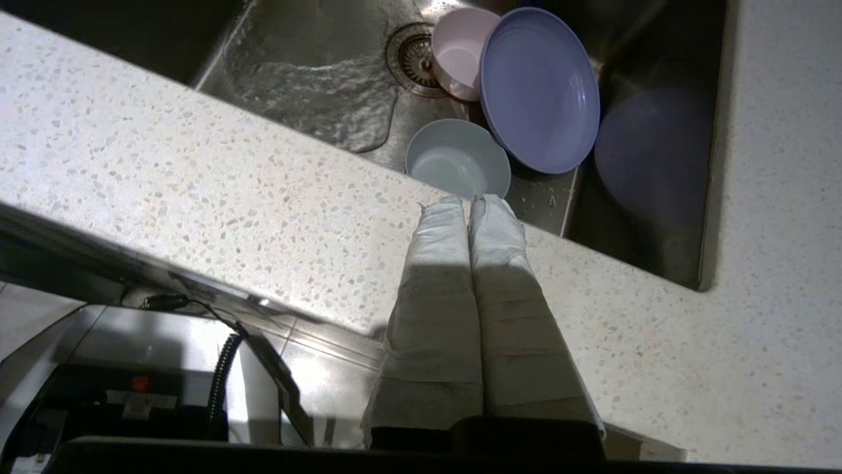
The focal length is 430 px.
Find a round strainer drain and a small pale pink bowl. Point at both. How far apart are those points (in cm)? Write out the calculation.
Round strainer drain: at (408, 48), depth ≈ 56.9 cm
Small pale pink bowl: at (463, 28), depth ≈ 57.8 cm
Difference in the image plane ≈ 8.2 cm
Depth difference = 57.8 − 56.9 = 0.9 cm
Distance = √(difference in the image plane² + depth difference²) = √(8.2² + 0.9²) = 8.2 cm
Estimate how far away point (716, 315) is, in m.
0.27
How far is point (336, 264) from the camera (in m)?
0.24
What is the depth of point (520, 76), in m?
0.51
